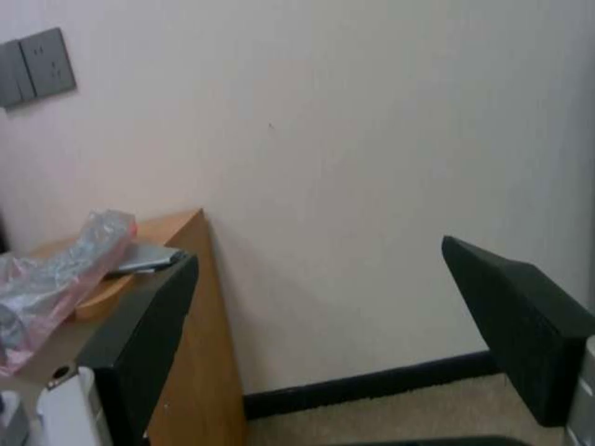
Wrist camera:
(1) Find the depth of the spot at pixel (x=164, y=171). Use centimeters. Return JSON.
Solution: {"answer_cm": 65.5}
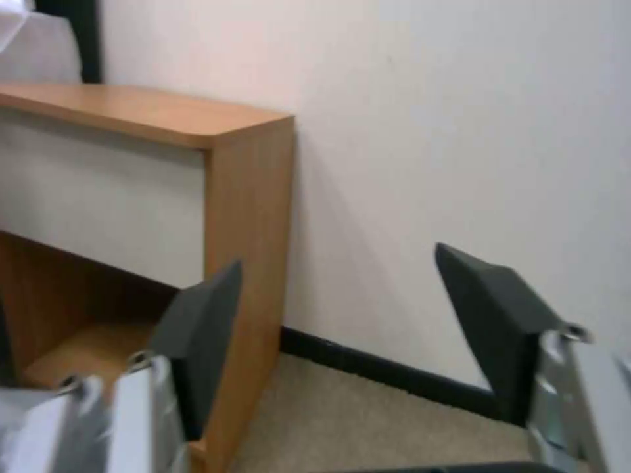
(2) Find the depth of the spot at pixel (x=495, y=424). Use centimeters. Return JSON.
Solution: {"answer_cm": 69.7}
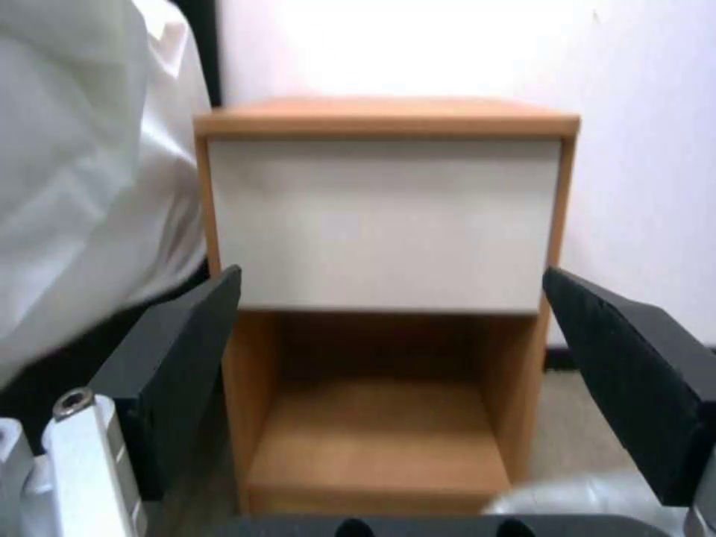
(3) Find the depth of the spot at pixel (x=472, y=205). Use centimeters. Return JSON.
Solution: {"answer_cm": 36.5}
